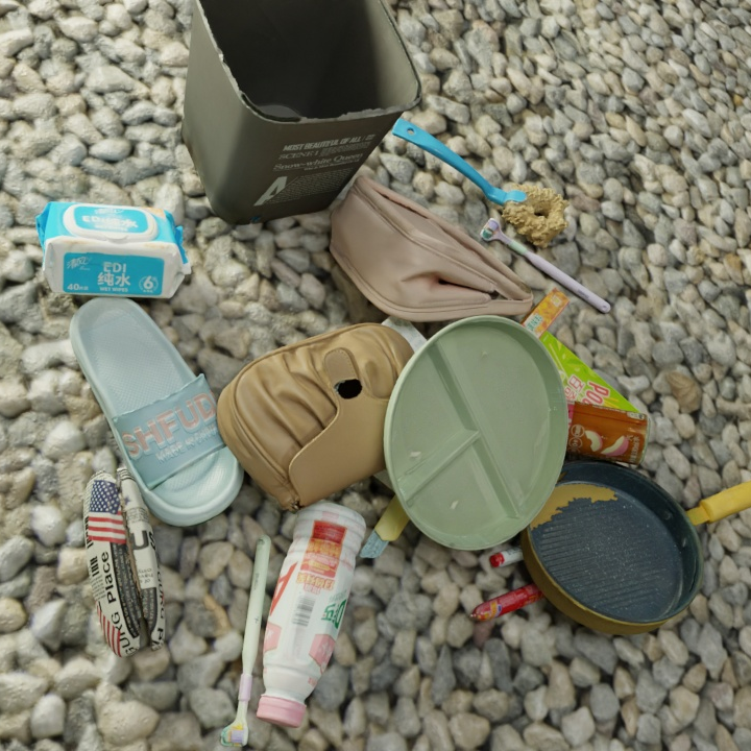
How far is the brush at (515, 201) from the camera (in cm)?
117.5
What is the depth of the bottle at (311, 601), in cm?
87.6
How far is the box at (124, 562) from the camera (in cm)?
82.5
